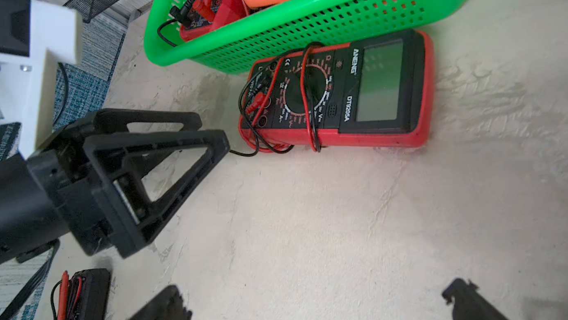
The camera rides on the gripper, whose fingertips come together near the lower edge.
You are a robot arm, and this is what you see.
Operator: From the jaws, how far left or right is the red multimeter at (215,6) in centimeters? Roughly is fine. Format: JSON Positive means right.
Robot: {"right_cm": -11}
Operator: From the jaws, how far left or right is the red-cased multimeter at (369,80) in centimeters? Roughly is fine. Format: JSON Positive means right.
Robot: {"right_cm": 4}
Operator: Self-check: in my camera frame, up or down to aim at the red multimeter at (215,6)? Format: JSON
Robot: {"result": "up"}
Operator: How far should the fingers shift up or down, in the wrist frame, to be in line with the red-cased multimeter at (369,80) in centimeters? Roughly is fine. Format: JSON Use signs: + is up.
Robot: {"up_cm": 3}
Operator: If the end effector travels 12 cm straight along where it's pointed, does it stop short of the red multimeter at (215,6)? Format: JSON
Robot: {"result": true}
